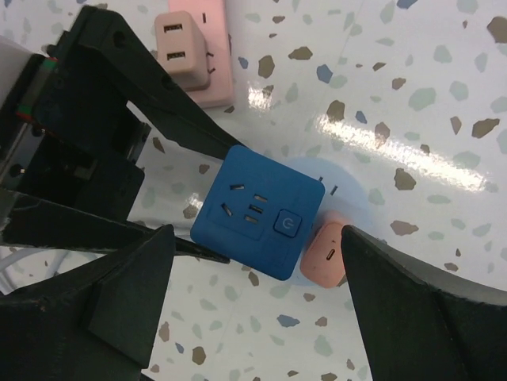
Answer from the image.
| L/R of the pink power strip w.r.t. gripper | left |
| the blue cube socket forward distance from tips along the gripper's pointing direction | 0.024 m |
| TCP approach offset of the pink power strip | 0.184 m |
